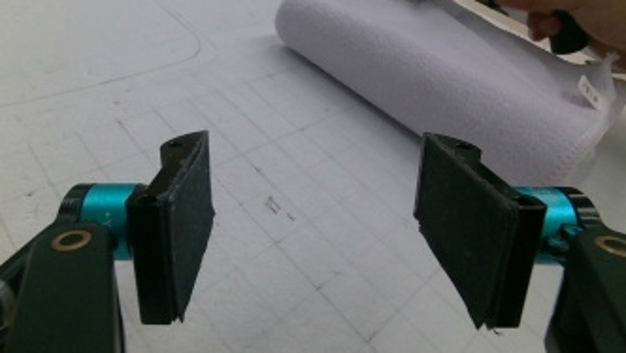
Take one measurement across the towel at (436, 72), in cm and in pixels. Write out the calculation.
Actual span ≈ 18.8 cm
Opposite edges: (279, 8), (598, 139)
Apparent span = √((598 − 279)² + (139 − 8)²) = 345 px
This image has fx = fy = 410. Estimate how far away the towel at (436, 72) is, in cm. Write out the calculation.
Depth = focal length × actual span ÷ apparent span = 410 × 18.8 ÷ 345 = 22.3 cm
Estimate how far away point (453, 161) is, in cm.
8.7
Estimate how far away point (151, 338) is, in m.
0.13
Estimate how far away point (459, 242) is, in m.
0.08
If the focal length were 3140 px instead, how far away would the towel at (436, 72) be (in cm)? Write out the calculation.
Depth = focal length × actual span ÷ apparent span = 3140 × 18.8 ÷ 345 = 171.1 cm
